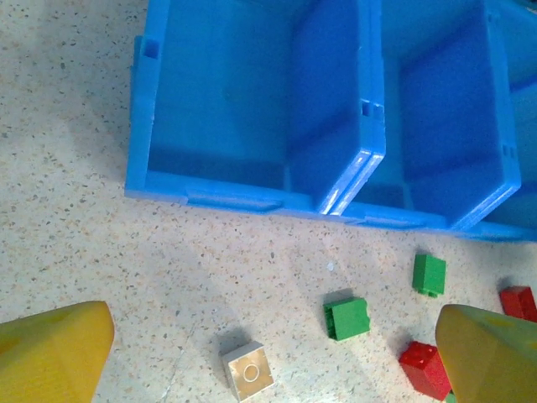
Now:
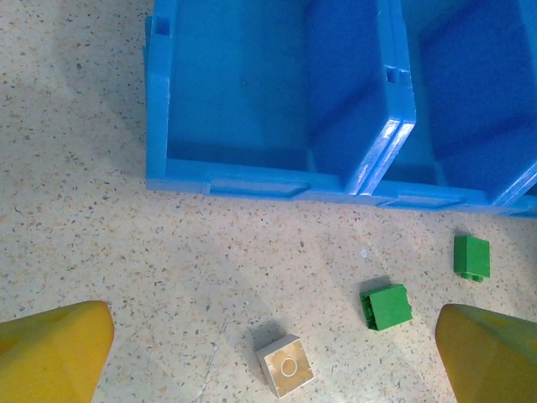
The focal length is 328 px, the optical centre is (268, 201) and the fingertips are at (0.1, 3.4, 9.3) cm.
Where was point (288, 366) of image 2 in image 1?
[251, 372]
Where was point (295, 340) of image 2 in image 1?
[259, 347]
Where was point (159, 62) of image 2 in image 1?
[146, 84]
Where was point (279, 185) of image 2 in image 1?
[255, 201]
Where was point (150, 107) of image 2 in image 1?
[134, 126]
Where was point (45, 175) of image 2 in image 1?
[22, 175]
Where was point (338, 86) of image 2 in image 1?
[317, 109]
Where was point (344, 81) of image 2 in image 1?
[323, 106]
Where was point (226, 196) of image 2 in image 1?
[203, 207]
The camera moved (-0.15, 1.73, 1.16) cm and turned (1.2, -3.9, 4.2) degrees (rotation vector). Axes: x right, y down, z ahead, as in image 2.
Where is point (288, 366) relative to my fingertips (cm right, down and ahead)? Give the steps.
In image 1: (251, 372)
Lens distortion: small
Corrected for the turn = (251, 372) rotated by (-1.2, 3.9, -4.2) degrees = (286, 381)
Shift in y = 381 - 366 = 15 px
Pixels from centre = 381 - 201 = 180 px
Depth = (focal length * move down - pixels from centre * move ahead) / shift = (328 * 1.73 - 180 * 1.16) / 15 = (567.44 - 208.8) / 15 = 358.64 / 15 = 23.9 cm
Right of the camera ~ 1.5 cm
Down from the camera ~ 12.2 cm
From the fingertips = (right, down, depth) - fingertips = (1.5, 12.2, 23.9) - (0.1, 3.4, 9.3) = (1.4, 8.8, 14.6) cm
Between the fingers? no
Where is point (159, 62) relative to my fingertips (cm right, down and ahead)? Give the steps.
In image 1: (146, 84)
Lens distortion: small
Corrected for the turn = (146, 84) rotated by (-1.2, 3.9, -4.2) degrees = (164, 102)
Shift in y = 102 - 62 = 40 px
Pixels from centre = 102 - 201 = -99 px
Depth = (focal length * move down - pixels from centre * move ahead) / shift = (328 * 1.73 - (-99) * 1.16) / 40 = (567.44 - (-114.84)) / 40 = 682.28 / 40 = 17.1 cm
Right of the camera = (x - centre x) * depth / focal length = (159 - 268) * 17.1 / 328 = -5.7 cm
Down from the camera = (y - centre y) * depth / focal length = (62 - 201) * 17.1 / 328 = -7.2 cm
From the fingertips = (right, down, depth) - fingertips = (-5.7, -7.2, 17.1) - (0.1, 3.4, 9.3) = (-5.8, -10.6, 7.8) cm
Between the fingers? no
